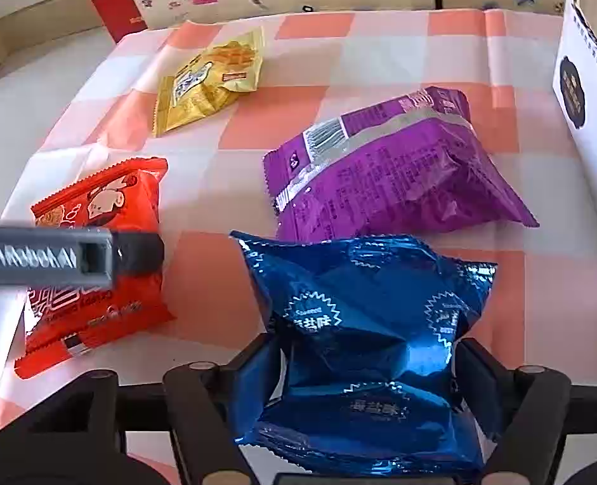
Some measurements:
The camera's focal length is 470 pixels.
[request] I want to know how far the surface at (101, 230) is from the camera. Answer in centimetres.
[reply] 14.1 centimetres.
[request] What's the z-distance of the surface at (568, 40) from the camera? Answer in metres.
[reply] 0.186 metres.
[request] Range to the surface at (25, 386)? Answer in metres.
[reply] 0.217 metres.
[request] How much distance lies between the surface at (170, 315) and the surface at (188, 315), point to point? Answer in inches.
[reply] 0.3 inches.
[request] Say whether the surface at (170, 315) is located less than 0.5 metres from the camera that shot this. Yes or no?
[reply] Yes.
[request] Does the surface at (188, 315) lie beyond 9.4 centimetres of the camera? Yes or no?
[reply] Yes.
